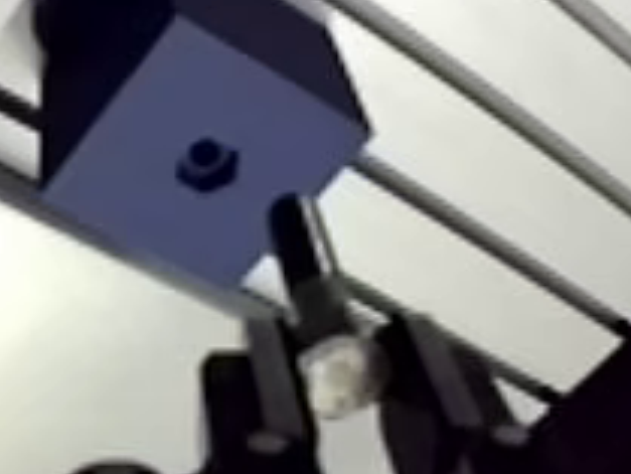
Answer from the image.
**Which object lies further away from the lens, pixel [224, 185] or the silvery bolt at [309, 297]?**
Pixel [224, 185]

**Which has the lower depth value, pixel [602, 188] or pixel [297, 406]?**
Pixel [297, 406]

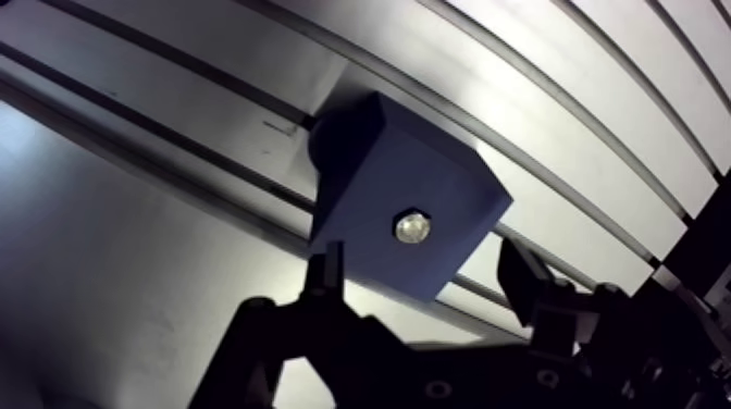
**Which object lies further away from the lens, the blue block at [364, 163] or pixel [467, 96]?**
Pixel [467, 96]

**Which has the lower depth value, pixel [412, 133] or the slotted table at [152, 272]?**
Pixel [412, 133]

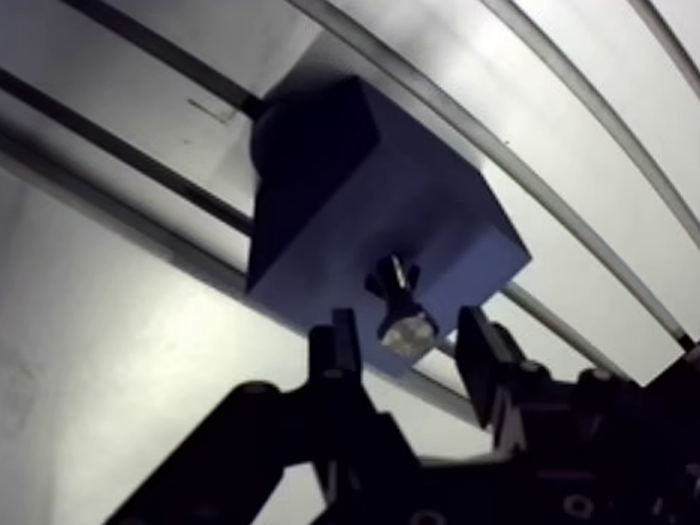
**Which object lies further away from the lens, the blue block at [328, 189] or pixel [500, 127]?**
Pixel [500, 127]

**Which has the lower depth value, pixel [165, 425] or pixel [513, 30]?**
Pixel [513, 30]

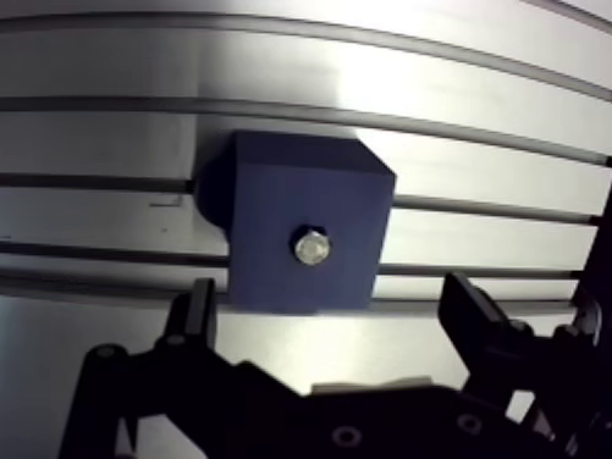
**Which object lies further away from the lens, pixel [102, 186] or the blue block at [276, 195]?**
Pixel [102, 186]

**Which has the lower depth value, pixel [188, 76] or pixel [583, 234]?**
Pixel [188, 76]

